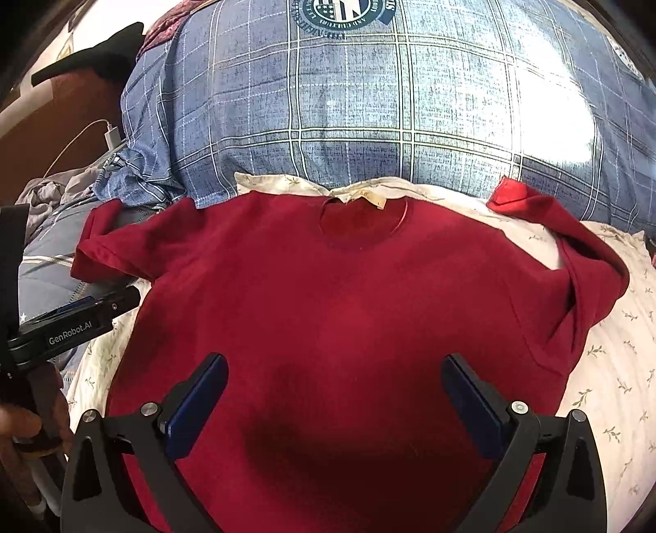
**Question:** Hey, which is nearer the camera, the point at (364, 450) or the large blue plaid pillow located at (390, 103)?
**Answer:** The point at (364, 450).

**Question:** Camera distance of the dark red T-shirt located at (336, 295)?
**Answer:** Its depth is about 19.6 centimeters.

